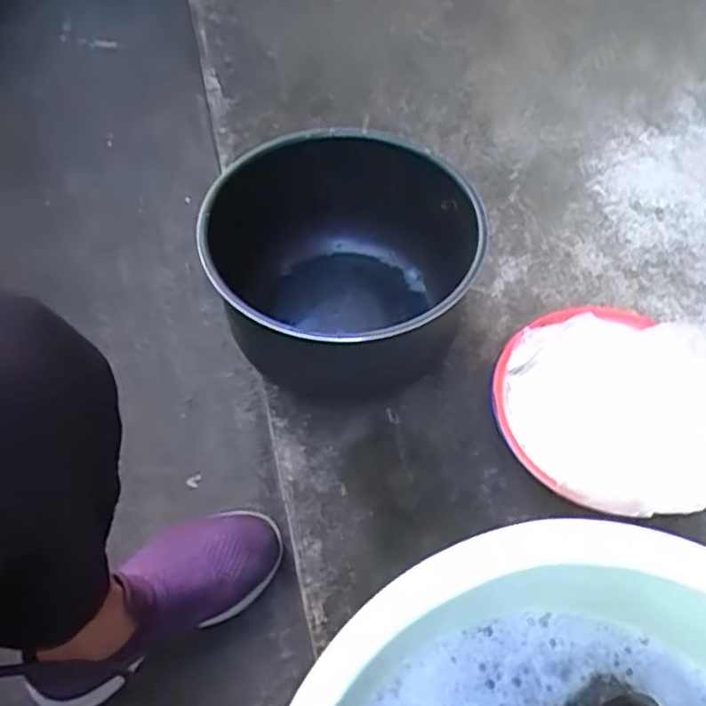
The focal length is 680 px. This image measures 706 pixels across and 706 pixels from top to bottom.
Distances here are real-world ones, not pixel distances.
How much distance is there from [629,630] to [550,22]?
0.883 metres

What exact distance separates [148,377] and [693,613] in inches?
23.70

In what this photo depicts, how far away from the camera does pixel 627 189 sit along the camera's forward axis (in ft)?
2.639

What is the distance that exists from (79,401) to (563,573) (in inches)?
10.87

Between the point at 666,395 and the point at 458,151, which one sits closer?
the point at 666,395

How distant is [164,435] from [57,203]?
0.452m

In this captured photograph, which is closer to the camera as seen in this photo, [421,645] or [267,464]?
[421,645]

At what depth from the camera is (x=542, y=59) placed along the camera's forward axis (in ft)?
3.128

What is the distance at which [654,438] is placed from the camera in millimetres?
507

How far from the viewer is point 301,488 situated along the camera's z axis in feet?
1.903

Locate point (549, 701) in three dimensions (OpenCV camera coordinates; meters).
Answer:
(0.117, 0.207, 0.404)

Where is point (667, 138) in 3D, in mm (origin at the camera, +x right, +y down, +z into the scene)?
(399, -272, 860)

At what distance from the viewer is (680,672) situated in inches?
16.42

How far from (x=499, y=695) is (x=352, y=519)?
7.70 inches

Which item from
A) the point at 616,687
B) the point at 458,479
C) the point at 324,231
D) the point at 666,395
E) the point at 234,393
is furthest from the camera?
the point at 234,393

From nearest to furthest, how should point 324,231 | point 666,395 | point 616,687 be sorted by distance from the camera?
point 616,687 → point 666,395 → point 324,231

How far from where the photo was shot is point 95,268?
1.036 meters

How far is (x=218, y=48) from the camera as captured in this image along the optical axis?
1.181 meters

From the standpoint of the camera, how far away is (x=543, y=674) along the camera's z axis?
1.349 ft

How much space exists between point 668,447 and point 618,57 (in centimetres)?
66.4

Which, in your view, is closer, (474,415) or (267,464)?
(474,415)

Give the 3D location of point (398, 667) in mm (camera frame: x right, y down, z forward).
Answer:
(27, 186, 401)

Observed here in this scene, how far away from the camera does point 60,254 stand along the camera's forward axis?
101.1cm
